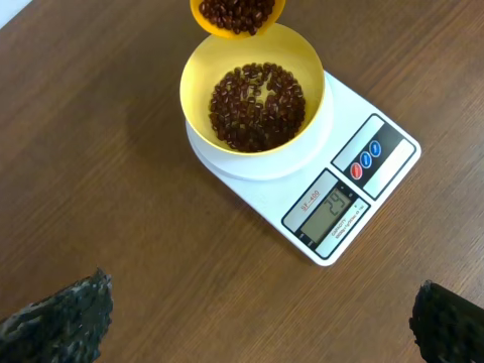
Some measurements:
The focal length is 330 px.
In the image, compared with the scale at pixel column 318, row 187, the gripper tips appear lower.
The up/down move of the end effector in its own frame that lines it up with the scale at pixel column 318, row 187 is 6.8 cm down.
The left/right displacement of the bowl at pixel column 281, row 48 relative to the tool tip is 1.3 cm right.
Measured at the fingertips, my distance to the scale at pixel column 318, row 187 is 22.1 cm.
